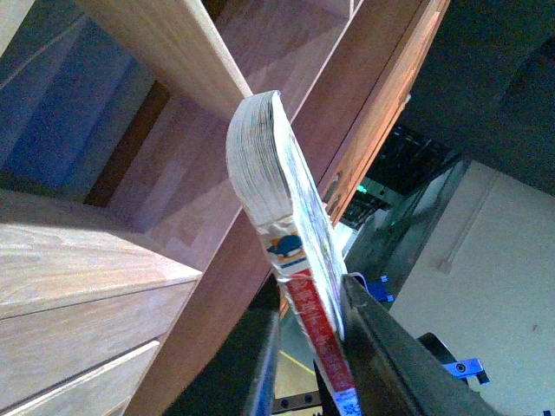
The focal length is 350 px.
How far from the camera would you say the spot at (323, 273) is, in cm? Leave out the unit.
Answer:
9.1
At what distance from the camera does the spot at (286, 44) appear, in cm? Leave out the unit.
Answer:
83.1
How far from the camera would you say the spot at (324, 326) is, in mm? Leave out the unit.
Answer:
86
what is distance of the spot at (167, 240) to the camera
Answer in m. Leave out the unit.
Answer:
0.815
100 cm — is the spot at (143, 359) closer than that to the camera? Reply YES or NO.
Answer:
YES
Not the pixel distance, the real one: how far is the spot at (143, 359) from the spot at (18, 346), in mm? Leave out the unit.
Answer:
376
